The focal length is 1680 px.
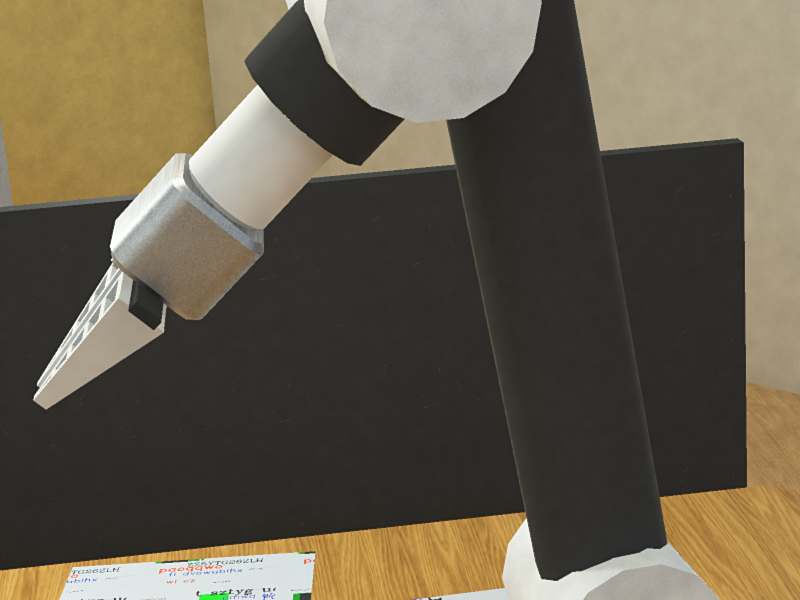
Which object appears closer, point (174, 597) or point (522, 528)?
point (522, 528)

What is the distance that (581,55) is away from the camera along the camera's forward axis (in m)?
0.82

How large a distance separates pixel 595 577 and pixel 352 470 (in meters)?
0.75

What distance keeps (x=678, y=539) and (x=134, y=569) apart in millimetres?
463

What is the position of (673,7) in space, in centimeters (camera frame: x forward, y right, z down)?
(403.3, 65.8, -70.4)

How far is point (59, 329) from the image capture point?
1542mm

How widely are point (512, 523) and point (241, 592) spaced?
25.0 cm

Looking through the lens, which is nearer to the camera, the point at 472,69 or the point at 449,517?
the point at 472,69

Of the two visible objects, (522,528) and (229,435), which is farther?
(229,435)

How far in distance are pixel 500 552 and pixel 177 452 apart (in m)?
0.35

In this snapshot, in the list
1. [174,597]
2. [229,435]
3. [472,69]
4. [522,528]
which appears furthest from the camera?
[229,435]

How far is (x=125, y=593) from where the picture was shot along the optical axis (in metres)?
1.39

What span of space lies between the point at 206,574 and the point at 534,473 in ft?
1.96

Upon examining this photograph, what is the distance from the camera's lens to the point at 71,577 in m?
1.43

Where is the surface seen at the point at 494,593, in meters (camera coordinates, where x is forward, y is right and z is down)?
(1.219, 0.069, 0.213)

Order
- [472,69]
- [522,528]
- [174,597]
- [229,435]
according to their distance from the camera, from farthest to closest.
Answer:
1. [229,435]
2. [174,597]
3. [522,528]
4. [472,69]

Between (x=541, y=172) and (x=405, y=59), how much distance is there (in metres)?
0.13

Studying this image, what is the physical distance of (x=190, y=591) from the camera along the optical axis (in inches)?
54.55

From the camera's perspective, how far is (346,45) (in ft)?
2.32

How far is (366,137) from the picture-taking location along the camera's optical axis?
75.7 cm

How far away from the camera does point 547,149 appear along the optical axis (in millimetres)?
813

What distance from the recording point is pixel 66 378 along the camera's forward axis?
0.80 meters

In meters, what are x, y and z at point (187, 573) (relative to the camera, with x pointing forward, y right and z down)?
(1.418, -0.180, 0.231)
